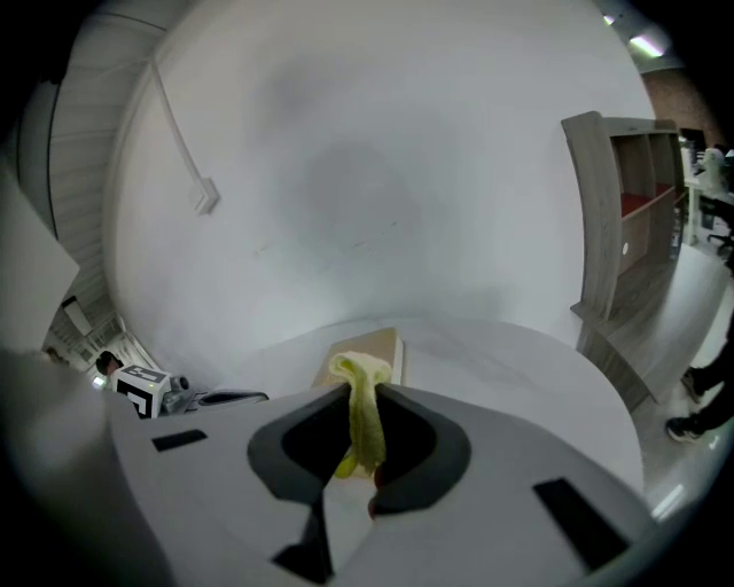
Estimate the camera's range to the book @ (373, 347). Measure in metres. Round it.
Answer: roughly 0.28m
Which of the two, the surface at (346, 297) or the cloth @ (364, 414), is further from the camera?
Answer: the surface at (346, 297)
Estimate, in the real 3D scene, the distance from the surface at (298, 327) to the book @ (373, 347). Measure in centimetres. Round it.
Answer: roughly 40cm
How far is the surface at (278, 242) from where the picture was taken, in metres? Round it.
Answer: roughly 0.45m
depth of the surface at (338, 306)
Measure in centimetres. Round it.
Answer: roughly 53cm
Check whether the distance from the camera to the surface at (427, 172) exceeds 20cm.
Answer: yes
